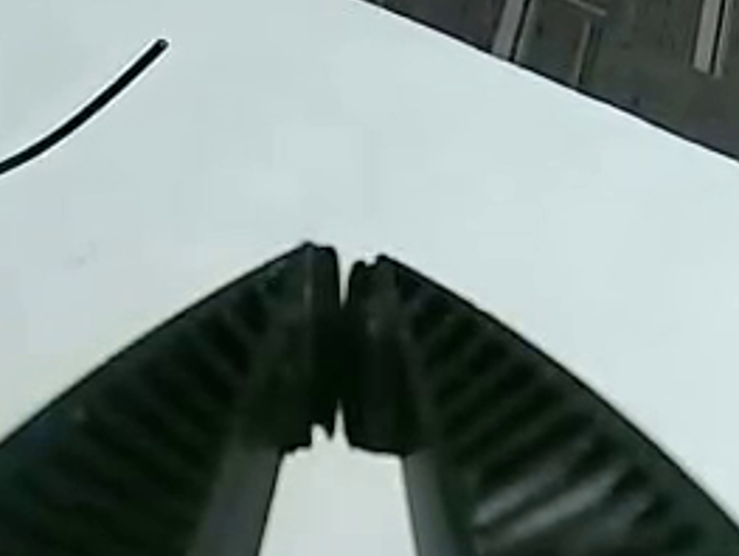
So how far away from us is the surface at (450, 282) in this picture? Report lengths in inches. about 17.2 inches
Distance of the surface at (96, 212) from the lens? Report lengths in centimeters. about 41.1 centimeters
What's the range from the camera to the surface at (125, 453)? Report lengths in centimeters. about 10.6 centimeters
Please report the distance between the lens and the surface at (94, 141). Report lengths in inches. about 16.6 inches
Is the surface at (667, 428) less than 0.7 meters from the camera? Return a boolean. true
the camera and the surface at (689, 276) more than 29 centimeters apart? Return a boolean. true
